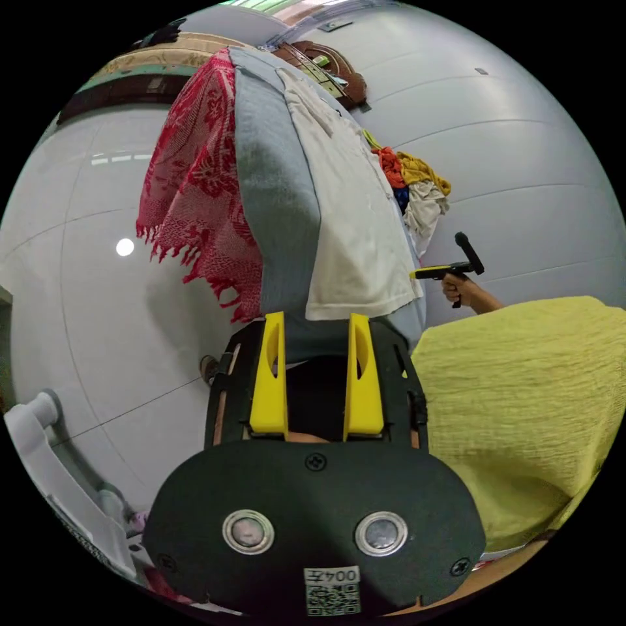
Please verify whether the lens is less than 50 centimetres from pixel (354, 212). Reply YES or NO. YES.
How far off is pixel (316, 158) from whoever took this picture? 27 centimetres.
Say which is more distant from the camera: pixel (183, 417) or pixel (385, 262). Pixel (183, 417).
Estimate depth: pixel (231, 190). 26 centimetres.
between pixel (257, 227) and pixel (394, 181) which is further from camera Pixel (394, 181).
